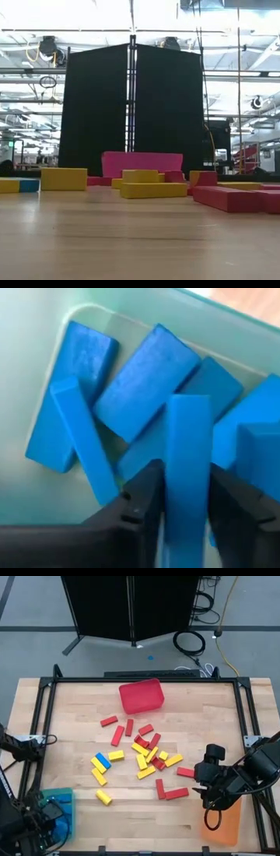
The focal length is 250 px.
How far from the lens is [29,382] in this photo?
17.6 centimetres

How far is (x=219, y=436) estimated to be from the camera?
0.475 feet

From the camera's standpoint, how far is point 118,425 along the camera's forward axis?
14.6 centimetres

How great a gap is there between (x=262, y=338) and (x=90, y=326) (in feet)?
0.356

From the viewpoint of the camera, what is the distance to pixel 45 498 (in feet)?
0.581

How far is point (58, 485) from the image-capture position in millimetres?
181

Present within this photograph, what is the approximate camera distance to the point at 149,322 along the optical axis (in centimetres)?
15.8

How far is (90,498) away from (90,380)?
0.083 meters

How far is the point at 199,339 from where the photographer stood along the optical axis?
6.16 inches

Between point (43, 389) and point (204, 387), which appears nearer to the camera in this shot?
point (204, 387)

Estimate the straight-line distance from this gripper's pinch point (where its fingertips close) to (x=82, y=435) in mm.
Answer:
61

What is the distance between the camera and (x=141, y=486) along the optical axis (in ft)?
0.259

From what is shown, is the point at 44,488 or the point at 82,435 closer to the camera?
the point at 82,435

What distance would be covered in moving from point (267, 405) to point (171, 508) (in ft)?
0.322

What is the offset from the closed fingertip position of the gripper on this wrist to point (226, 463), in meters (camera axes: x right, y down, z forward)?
(0.031, 0.000, 0.030)

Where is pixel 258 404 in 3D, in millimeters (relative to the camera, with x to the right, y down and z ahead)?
(70, -14, 144)

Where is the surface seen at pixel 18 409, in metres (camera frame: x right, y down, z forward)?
(-0.084, -0.013, 0.180)

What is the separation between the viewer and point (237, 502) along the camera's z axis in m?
0.067

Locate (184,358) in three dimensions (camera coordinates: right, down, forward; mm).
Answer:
(24, -37, 134)

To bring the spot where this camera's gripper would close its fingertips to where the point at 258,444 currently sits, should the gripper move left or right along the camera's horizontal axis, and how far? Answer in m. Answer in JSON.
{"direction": "right", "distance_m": 0.032}

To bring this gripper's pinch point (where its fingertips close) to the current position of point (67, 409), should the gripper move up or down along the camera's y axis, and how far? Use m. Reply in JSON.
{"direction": "up", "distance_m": 0.030}

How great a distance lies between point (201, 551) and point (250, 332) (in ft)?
0.431

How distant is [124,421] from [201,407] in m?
0.072

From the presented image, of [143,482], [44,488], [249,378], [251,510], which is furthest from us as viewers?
[44,488]

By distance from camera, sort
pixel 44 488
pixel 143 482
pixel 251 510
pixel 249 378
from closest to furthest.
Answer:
pixel 251 510 → pixel 143 482 → pixel 249 378 → pixel 44 488

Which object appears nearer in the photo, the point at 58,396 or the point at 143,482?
the point at 143,482

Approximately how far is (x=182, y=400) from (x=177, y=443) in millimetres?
14
